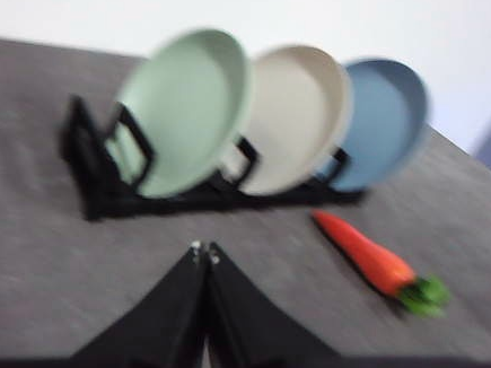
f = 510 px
Should a person facing the camera turn right to look at the rack at x=110, y=195?
Yes.
Placing a thin print of this photo face up on a lightbox and looking down, which side would the carrot at x=423, y=296 appear on: left or right?
Right.
